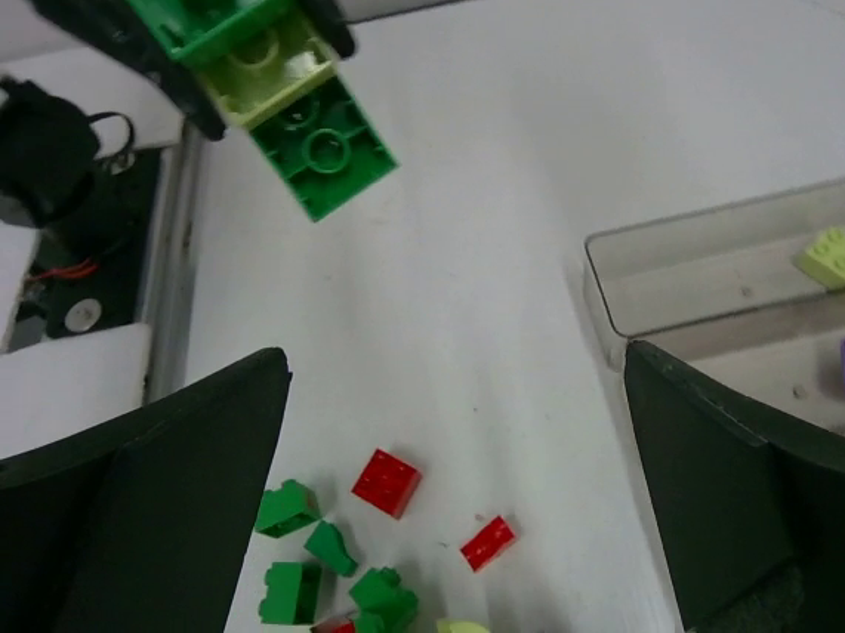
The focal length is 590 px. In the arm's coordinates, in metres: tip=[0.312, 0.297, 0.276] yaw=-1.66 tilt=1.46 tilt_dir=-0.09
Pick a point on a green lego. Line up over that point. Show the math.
Green lego: at (287, 508)
Spot straight below the gripper: (497, 535)
Offset right in the image ≈ -0.126 m
Offset up in the image ≈ 0.016 m
Image right, in the arm's axes = (cos(yaw), sin(yaw)) = (cos(-1.66), sin(-1.66)) = (-0.089, -0.996)
Image up, in the arm's axes = (-sin(yaw), cos(yaw)) = (0.996, -0.089)
Move = offset right * image right + offset up * image up = -0.126 * (-0.089, -0.996) + 0.016 * (0.996, -0.089) = (0.027, 0.124) m
Goal = tip + move = (0.312, 0.297) + (0.027, 0.124) = (0.339, 0.421) m
Length of the move = sqrt(0.027^2 + 0.124^2) = 0.127 m
Lined up to begin with (within 0.02 m)? 0.127 >= 0.02, so no
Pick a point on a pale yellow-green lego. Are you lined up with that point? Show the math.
Pale yellow-green lego: at (836, 262)
Spot straight below the gripper: (497, 535)
Offset right in the image ≈ 0.240 m
Offset up in the image ≈ 0.163 m
Image right, in the arm's axes = (cos(yaw), sin(yaw)) = (cos(-1.66), sin(-1.66)) = (-0.089, -0.996)
Image up, in the arm's axes = (-sin(yaw), cos(yaw)) = (0.996, -0.089)
Move = offset right * image right + offset up * image up = 0.240 * (-0.089, -0.996) + 0.163 * (0.996, -0.089) = (0.141, -0.254) m
Goal = tip + move = (0.312, 0.297) + (0.141, -0.254) = (0.453, 0.043) m
Length of the move = sqrt(0.141^2 + (-0.254)^2) = 0.291 m
Lined up (within 0.02 m)? 0.291 >= 0.02, so no
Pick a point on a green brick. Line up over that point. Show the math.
Green brick: at (320, 144)
Spot straight below the gripper: (497, 535)
Offset right in the image ≈ -0.037 m
Offset up in the image ≈ 0.059 m
Image right, in the arm's axes = (cos(yaw), sin(yaw)) = (cos(-1.66), sin(-1.66)) = (-0.089, -0.996)
Image up, in the arm's axes = (-sin(yaw), cos(yaw)) = (0.996, -0.089)
Move = offset right * image right + offset up * image up = -0.037 * (-0.089, -0.996) + 0.059 * (0.996, -0.089) = (0.062, 0.032) m
Goal = tip + move = (0.312, 0.297) + (0.062, 0.032) = (0.374, 0.329) m
Length of the move = sqrt(0.062^2 + 0.032^2) = 0.070 m
Lined up to begin with (within 0.02 m)? 0.070 >= 0.02, so no
